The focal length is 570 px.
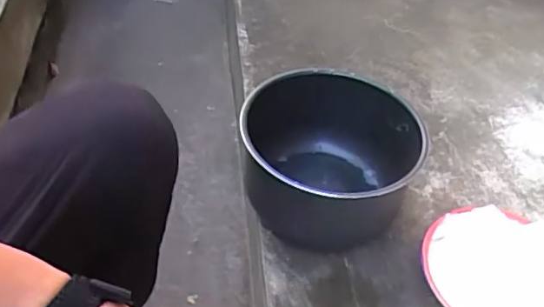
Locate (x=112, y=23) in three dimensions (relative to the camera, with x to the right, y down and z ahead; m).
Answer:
(-0.378, -0.309, 1.346)

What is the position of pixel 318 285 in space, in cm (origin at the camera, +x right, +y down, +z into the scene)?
(6.0, 17.0, 72.9)

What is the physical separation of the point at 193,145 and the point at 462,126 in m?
0.48

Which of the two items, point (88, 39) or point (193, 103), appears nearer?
point (193, 103)

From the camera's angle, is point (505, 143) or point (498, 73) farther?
point (498, 73)

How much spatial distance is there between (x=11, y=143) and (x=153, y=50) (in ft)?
3.23

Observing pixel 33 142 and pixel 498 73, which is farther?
pixel 498 73

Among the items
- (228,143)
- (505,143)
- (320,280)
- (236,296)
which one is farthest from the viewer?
(228,143)

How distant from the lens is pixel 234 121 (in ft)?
3.69

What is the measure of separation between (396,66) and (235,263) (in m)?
0.50

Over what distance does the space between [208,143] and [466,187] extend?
463 mm

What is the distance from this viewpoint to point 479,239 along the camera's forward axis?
0.68 metres

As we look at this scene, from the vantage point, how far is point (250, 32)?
110.3 cm

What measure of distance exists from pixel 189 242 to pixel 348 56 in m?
0.46

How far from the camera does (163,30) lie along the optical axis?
1.35 metres

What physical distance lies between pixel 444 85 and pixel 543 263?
490 millimetres

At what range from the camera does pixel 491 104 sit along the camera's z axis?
103.1cm

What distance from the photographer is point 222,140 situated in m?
1.08

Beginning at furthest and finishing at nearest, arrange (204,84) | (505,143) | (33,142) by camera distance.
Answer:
(204,84) > (505,143) > (33,142)

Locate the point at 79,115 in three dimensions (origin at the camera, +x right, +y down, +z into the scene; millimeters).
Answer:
(-133, -26, 393)

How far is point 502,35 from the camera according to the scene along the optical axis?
1.22m

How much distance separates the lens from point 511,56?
115.3cm

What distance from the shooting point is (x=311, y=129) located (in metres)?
0.84
